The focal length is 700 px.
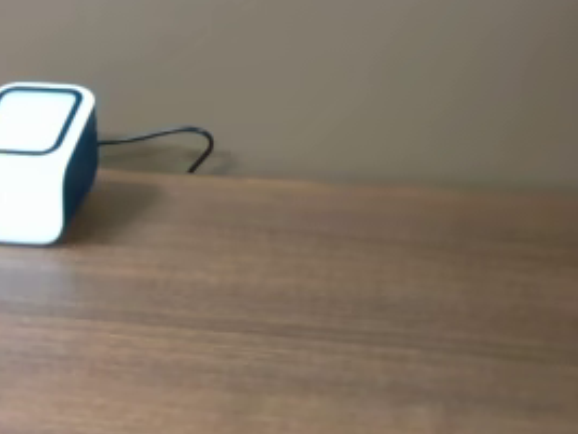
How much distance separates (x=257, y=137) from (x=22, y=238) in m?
0.224

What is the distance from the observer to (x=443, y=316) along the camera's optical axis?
17.76 inches

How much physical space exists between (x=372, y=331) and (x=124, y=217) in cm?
23.1

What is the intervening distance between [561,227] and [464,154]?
108mm

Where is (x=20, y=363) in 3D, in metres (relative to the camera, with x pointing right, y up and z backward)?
(-0.153, -0.083, -0.396)

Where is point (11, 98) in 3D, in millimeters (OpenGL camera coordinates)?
(-221, 95, -551)

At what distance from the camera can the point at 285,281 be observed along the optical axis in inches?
18.99

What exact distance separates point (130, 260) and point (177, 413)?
162 mm

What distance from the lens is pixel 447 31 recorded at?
1.887 feet

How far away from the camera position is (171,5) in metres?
0.580

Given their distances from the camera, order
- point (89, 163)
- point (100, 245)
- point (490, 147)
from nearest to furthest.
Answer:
point (100, 245)
point (89, 163)
point (490, 147)

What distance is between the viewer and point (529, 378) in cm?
40.0

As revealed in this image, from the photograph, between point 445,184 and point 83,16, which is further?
point 445,184

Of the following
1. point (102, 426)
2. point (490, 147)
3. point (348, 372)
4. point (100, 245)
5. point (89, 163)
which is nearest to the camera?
point (102, 426)

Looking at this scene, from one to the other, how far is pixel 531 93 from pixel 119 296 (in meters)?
0.379

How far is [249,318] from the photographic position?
44.2cm

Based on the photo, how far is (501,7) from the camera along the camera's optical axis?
0.564 m

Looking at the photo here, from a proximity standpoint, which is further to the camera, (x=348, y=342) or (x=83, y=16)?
(x=83, y=16)

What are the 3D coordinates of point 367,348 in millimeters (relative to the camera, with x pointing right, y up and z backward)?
(47, -78, -419)

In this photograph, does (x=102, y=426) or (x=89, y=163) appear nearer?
(x=102, y=426)

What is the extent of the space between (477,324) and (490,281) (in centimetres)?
5.7

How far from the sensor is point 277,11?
1.894 feet

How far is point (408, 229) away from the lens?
0.553 meters
